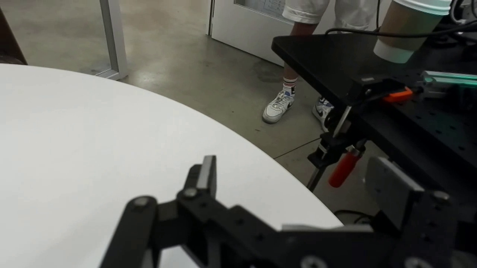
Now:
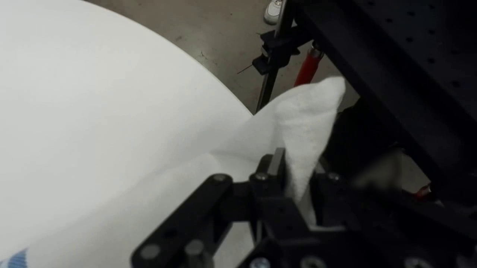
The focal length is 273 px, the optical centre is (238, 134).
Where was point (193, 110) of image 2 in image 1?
[270, 197]
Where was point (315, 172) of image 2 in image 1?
on the gripper
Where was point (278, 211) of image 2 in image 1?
on the gripper
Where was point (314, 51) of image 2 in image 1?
[355, 151]
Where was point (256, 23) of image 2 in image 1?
[256, 121]
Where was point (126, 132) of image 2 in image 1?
hidden
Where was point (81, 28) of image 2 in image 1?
[159, 117]
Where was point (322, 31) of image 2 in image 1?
[383, 135]
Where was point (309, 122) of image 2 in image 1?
hidden
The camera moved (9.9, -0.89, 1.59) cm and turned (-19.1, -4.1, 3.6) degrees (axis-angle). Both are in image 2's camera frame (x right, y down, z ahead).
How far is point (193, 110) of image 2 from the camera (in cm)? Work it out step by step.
In image 1: (270, 197)
Lens distortion: small
Without the rotation = (270, 197) rotated by (19.1, 4.1, -3.6) degrees = (290, 102)
Disparity in x = 290 - 193 = 97 px
Pixels from centre = 290 - 238 = 52 px
Depth = (focal length * move right - pixels from centre * move ahead) / disparity = (273 * 9.9 - 52 * 1.59) / 97 = (2702.7 - 82.68) / 97 = 2620.02 / 97 = 27.0 cm
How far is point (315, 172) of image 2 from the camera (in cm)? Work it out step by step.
In image 1: it moves with the camera, so can't triangulate
Depth: about 14.3 cm
